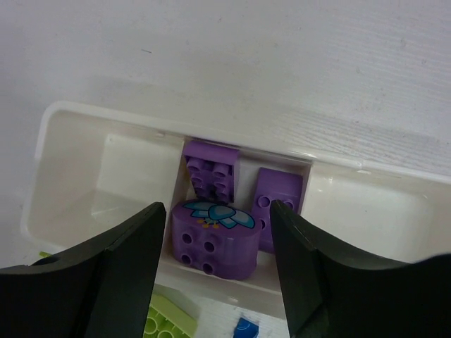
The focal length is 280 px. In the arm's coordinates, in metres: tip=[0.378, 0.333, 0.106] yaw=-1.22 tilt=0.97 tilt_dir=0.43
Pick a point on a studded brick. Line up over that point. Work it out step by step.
Studded brick: pixel (211, 169)
Spot straight below the gripper: (228, 204)
Offset right in the image: about -0.007 m
Offset up in the image: about 0.023 m
Image right, in the arm's axes = (cos(yaw), sin(yaw)) = (cos(-1.22), sin(-1.22)) = (0.344, -0.939)
Image up, in the arm's axes = (-sin(yaw), cos(yaw)) = (0.939, 0.344)
Move = offset right * image right + offset up * image up = -0.007 * (0.344, -0.939) + 0.023 * (0.939, 0.344) = (0.019, 0.014) m
New position = tip + move = (0.378, 0.333) + (0.019, 0.014) = (0.397, 0.347) m
Distance to move = sqrt(0.019^2 + 0.014^2) = 0.024 m
Lined up before moving (within 0.02 m)? 0.024 >= 0.02, so no
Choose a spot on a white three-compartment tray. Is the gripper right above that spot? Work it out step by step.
White three-compartment tray: pixel (63, 120)
Spot straight below the gripper: (228, 204)
Offset right in the image: about -0.107 m
Offset up in the image: about 0.058 m
Image right, in the arm's axes = (cos(yaw), sin(yaw)) = (cos(-1.22), sin(-1.22)) = (0.344, -0.939)
Image up, in the arm's axes = (-sin(yaw), cos(yaw)) = (0.939, 0.344)
Move = offset right * image right + offset up * image up = -0.107 * (0.344, -0.939) + 0.058 * (0.939, 0.344) = (0.018, 0.120) m
New position = tip + move = (0.378, 0.333) + (0.018, 0.120) = (0.396, 0.453) m
Distance to move = sqrt(0.018^2 + 0.120^2) = 0.121 m
Lined up (within 0.02 m)? 0.121 >= 0.02, so no
